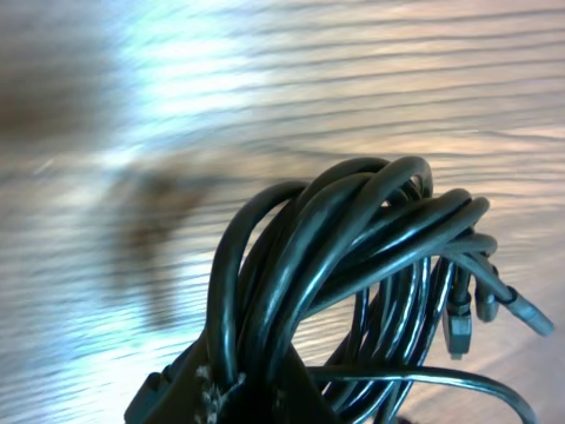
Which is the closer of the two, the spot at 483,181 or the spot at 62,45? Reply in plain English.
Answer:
Of the two, the spot at 483,181 and the spot at 62,45, the one nearest the camera is the spot at 62,45.
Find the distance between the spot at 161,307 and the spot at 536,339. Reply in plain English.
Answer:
A string stretched from the spot at 161,307 to the spot at 536,339 would measure 11.9 inches.
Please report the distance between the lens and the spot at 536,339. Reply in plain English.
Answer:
The range from the camera to the spot at 536,339 is 12.4 inches.
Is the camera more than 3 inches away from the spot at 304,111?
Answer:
Yes
